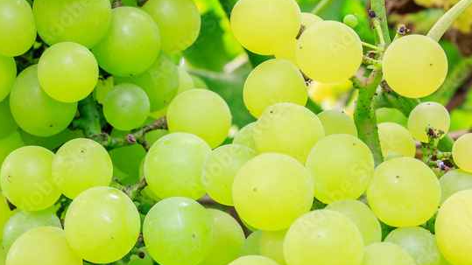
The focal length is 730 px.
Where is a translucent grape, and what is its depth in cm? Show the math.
Location: (414, 66)
Opposite edges: (383, 64), (448, 67)
Size in the image = √((448 − 383)² + (67 − 64)²) = 65 px
True size ≈ 1.5 cm
Depth = focal length × true size / size in the image = 730 × 1.5 / 65 = 16.8 cm
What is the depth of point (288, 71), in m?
0.192
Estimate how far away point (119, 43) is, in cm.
20.2
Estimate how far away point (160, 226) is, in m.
0.179
